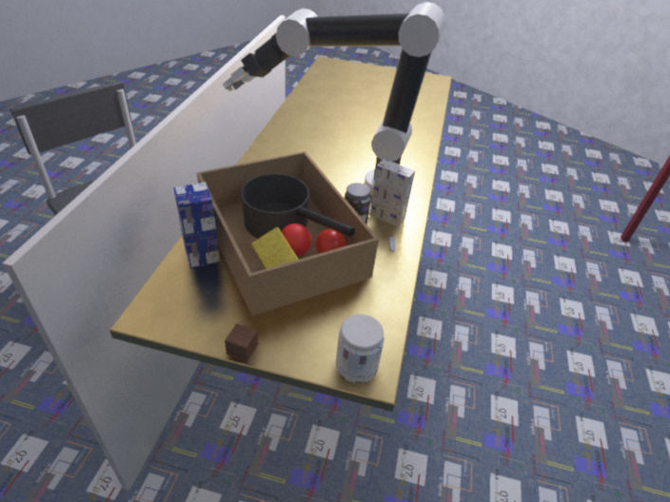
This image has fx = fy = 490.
Of the jar at 359,348 and the box at 391,192, which sits deeper in the scene?

The box is the farther one.

what is distance of the sponge at 273,249 to the camera
In cm, please.

The sponge at 273,249 sits about 109.5cm away.

Please report the distance between the lens and the pot at 281,199. In cm, please.

Roughly 133.4cm from the viewpoint.

